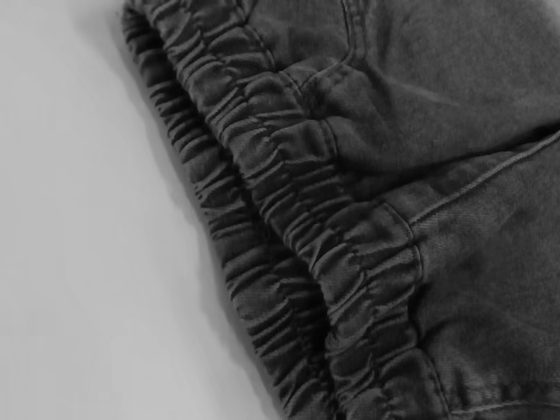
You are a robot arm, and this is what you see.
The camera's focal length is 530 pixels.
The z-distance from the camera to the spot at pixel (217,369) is 191 mm.
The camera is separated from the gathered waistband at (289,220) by 199 mm.
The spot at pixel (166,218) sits 203 mm from the camera.
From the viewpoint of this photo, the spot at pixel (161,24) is 209 mm away.
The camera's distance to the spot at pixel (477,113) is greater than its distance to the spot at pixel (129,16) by 39 mm.
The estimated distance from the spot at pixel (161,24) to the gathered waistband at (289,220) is 91 mm.
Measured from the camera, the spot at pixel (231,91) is 212 mm away.
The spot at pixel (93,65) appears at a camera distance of 213 mm.
